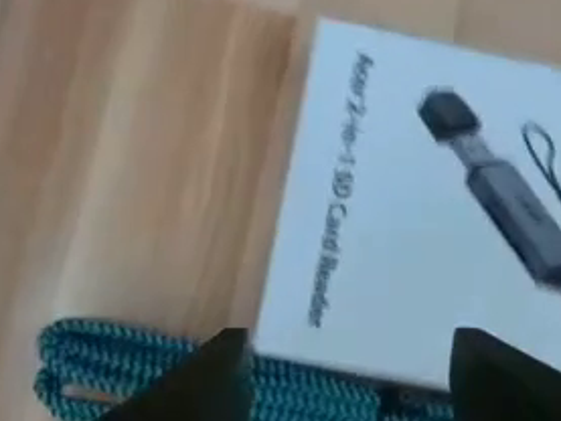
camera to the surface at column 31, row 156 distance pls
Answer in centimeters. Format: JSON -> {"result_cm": 17.0}
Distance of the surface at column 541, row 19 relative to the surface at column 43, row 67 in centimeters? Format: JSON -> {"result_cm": 13.4}
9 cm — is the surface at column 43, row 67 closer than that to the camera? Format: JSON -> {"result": false}
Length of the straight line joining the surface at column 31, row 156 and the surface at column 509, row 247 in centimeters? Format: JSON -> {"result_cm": 12.2}
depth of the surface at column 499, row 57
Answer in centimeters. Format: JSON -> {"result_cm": 16.3}
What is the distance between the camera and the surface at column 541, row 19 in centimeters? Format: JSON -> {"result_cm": 18.0}
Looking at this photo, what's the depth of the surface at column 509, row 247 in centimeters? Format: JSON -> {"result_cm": 15.7}
